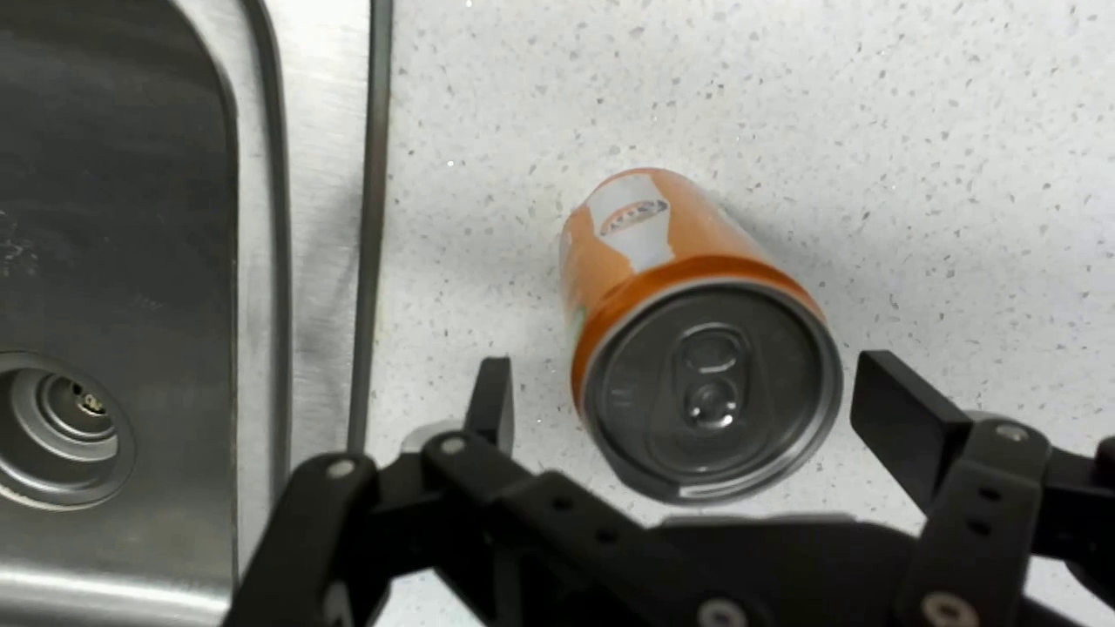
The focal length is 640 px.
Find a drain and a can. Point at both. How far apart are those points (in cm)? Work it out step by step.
Drain: pixel (67, 445), depth ≈ 43.6 cm
Can: pixel (706, 373), depth ≈ 13.1 cm
Gap across the image ≈ 37.5 cm
Depth gap = 43.6 − 13.1 = 30.5 cm
Distance = √(gap across the image² + depth gap²) = √(37.5² + 30.5²) = 48.3 cm
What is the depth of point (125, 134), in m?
0.332
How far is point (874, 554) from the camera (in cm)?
9.1
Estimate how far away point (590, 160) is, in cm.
21.6
